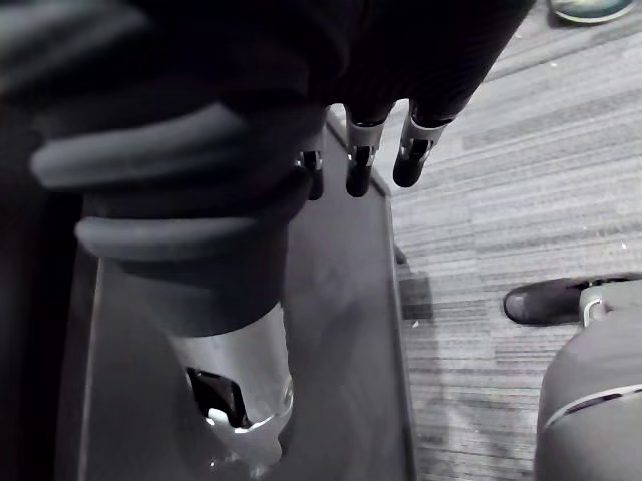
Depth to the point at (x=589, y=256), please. ~49.4 centimetres
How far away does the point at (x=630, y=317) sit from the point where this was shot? ~14.8 centimetres
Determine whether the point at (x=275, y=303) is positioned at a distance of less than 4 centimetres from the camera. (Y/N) N
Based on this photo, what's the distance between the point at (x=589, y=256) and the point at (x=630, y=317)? ~45.7 centimetres
